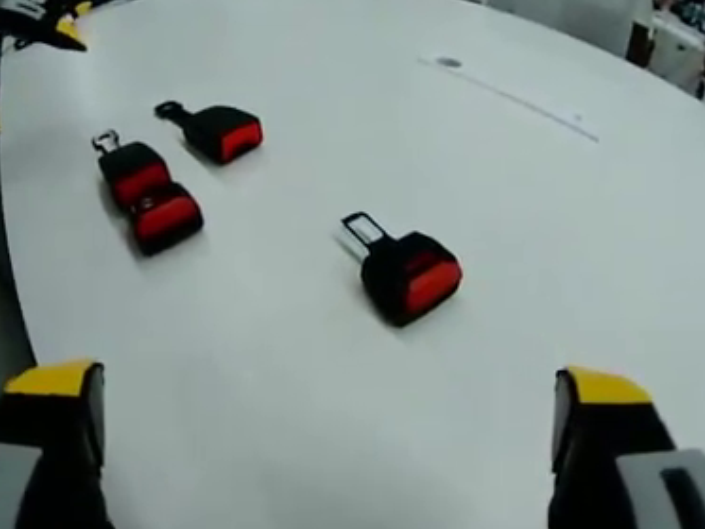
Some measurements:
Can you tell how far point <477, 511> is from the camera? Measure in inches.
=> About 7 in.
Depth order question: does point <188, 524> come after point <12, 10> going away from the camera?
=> No.
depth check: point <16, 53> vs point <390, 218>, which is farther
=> Point <16, 53>.
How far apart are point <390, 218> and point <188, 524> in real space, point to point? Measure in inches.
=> About 10 in.
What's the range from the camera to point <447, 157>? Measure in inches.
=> About 14 in.
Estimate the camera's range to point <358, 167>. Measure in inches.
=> About 13 in.
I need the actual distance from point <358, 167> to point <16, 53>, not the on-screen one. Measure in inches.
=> About 36 in.
